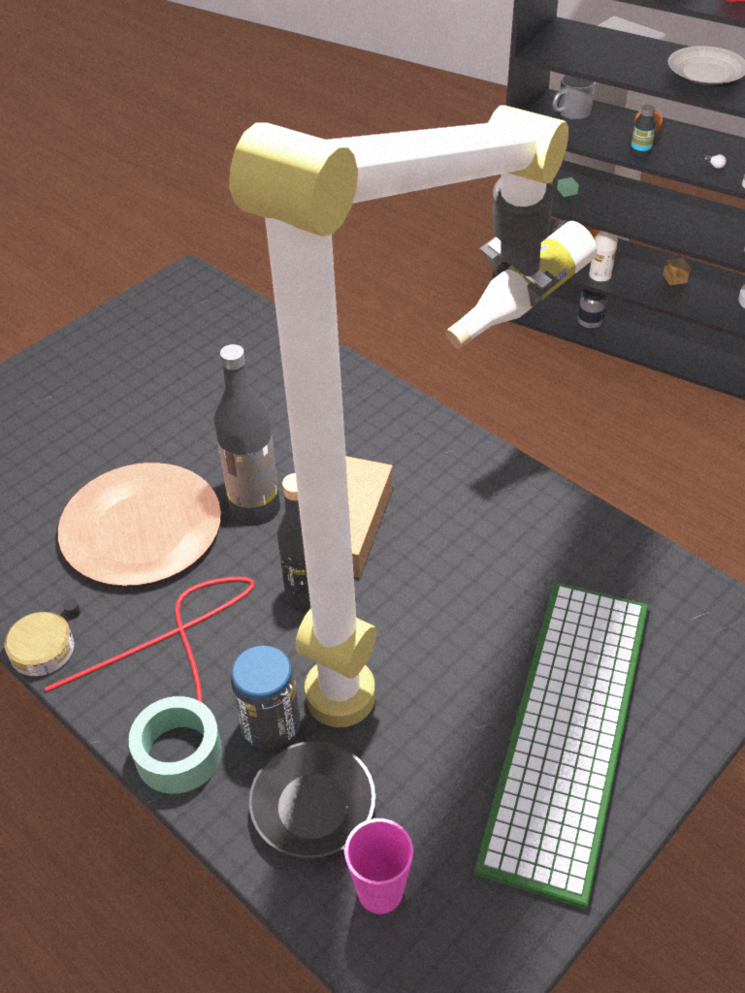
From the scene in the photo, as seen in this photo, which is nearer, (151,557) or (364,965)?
(364,965)

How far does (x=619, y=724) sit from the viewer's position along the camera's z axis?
1346mm

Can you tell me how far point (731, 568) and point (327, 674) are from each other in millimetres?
1408

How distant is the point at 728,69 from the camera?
2.418m

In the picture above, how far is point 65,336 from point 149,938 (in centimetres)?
106.8

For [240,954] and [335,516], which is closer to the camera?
[335,516]

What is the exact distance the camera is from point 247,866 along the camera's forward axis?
1.247 m

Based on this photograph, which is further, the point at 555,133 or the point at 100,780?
the point at 100,780

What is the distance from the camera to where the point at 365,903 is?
46.96 inches

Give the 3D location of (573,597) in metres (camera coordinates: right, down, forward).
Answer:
(0.275, 0.138, 1.475)

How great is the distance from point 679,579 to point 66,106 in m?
3.213

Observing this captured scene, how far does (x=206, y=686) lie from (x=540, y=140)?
2.581ft

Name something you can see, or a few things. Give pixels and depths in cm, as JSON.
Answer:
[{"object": "plate", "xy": [310, 799], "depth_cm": 129.7}, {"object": "keyboard", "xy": [564, 748], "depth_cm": 132.6}]

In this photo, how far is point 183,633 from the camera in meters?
1.461

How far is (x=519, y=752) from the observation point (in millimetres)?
1319

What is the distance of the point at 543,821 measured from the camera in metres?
1.259

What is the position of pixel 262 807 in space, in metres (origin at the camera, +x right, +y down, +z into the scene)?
(-0.130, 0.368, 1.279)

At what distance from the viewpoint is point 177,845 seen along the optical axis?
201.1cm
